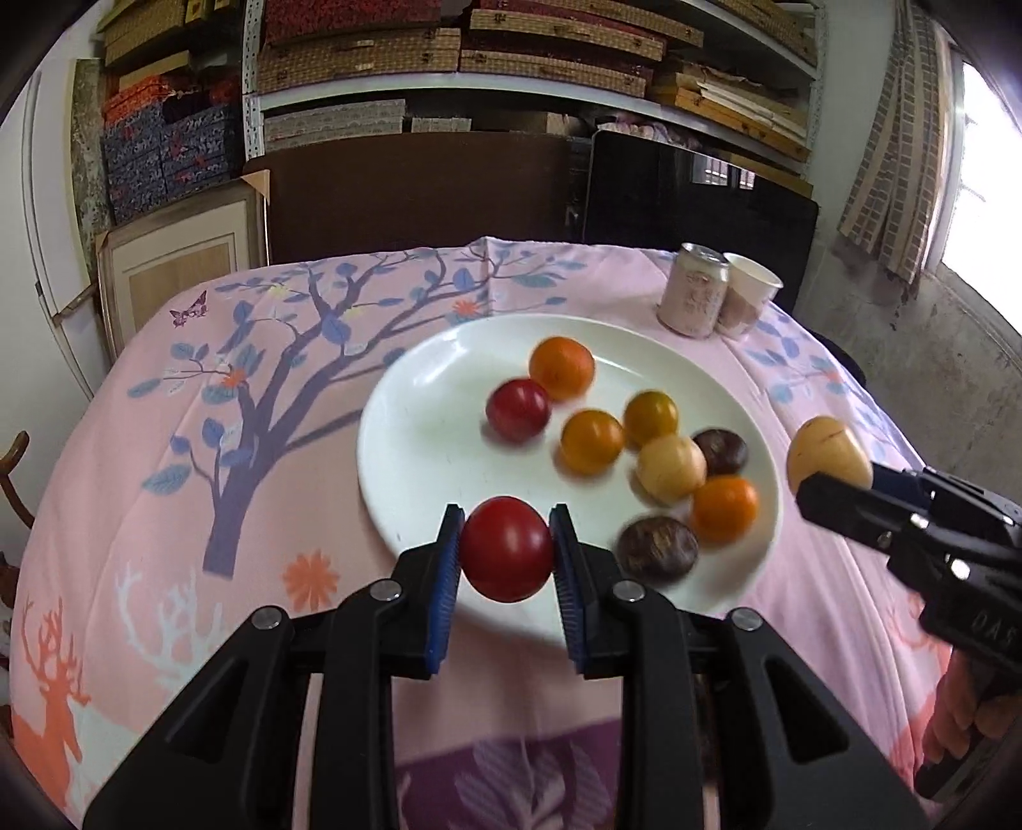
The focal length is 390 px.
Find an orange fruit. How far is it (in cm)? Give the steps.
Position in the image: (562, 364)
Endpoints: (539, 343), (585, 390)
Span in the image = sqrt((585 - 539)^2 + (390 - 343)^2) = 66 px
True span ≈ 4.4 cm
Distance from the camera = focal length * true span / span in the image = 390 * 4.4 / 66 = 26.0 cm
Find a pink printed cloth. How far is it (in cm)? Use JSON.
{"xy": [200, 500], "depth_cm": 19.3}
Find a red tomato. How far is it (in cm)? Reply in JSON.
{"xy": [505, 548], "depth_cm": 10.2}
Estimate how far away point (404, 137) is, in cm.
79.6
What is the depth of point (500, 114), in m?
0.891
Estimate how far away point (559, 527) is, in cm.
10.8
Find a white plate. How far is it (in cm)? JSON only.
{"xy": [427, 453], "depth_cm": 23.0}
